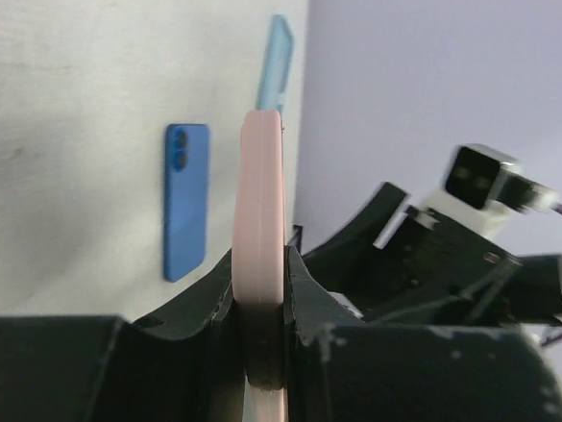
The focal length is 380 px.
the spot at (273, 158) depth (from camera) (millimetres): 101
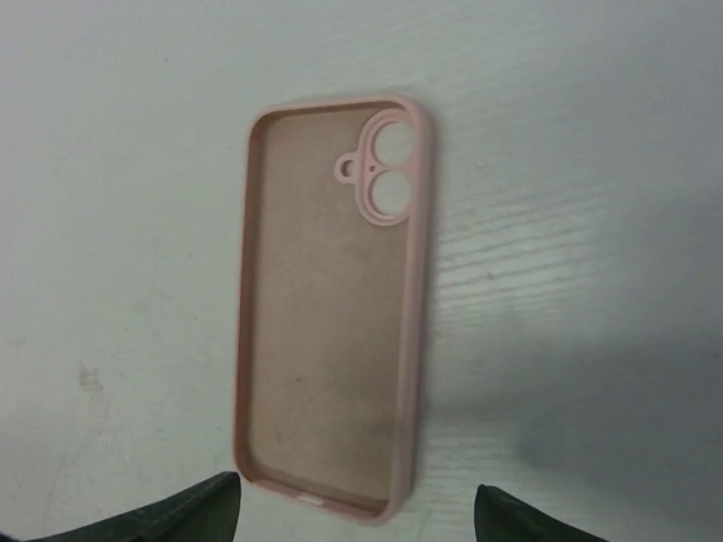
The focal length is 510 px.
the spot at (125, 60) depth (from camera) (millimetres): 210
